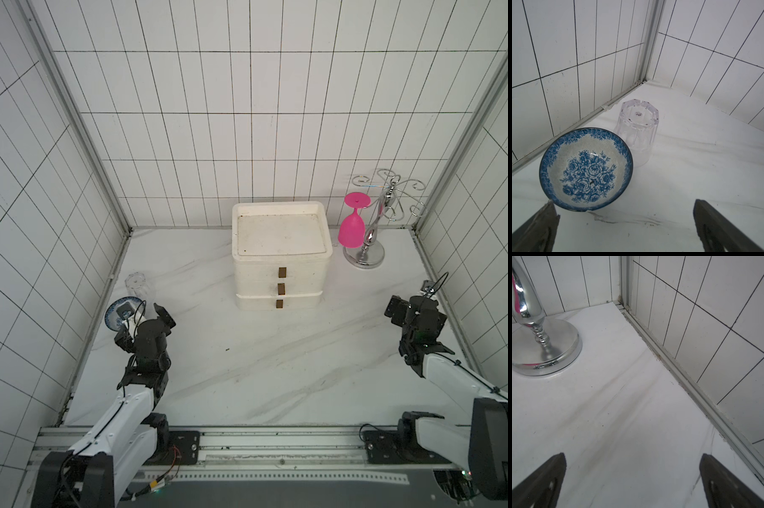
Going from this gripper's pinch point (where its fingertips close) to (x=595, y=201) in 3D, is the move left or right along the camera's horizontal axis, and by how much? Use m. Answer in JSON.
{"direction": "left", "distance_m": 0.048}

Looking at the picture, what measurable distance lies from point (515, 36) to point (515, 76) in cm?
5.3

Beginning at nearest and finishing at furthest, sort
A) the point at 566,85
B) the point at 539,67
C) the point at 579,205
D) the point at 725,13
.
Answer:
the point at 579,205
the point at 539,67
the point at 566,85
the point at 725,13

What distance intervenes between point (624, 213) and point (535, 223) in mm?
153

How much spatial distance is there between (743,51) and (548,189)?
0.529 meters

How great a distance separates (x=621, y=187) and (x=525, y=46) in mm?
243

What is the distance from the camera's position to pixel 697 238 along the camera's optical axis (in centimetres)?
20.4

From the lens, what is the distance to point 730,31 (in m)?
0.405

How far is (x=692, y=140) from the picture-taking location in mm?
343

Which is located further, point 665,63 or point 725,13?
point 665,63

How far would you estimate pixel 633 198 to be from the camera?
215 mm

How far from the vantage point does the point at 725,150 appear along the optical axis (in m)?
0.349

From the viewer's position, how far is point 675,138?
0.335 meters

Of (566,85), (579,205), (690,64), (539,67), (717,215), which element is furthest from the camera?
(690,64)

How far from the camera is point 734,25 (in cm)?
39.6

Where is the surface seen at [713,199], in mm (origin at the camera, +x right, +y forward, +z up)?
(125, 253, -115)

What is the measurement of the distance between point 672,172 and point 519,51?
1.025ft

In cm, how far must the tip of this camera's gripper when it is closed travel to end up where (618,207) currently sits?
12.4

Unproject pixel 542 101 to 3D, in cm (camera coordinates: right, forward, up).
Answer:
(-18.6, 25.6, 4.4)

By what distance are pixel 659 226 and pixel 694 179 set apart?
0.351ft

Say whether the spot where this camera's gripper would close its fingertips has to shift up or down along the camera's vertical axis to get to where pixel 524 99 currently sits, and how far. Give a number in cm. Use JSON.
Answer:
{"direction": "up", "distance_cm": 9.4}

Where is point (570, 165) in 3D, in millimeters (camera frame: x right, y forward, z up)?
(-108, 214, -58)

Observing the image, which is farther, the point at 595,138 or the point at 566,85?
the point at 566,85

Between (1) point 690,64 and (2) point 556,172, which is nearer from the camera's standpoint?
(2) point 556,172

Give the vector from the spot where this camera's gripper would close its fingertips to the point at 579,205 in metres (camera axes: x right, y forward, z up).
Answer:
(-0.068, 0.087, -0.049)

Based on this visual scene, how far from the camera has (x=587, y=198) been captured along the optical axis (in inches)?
7.65

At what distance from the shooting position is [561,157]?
204 millimetres
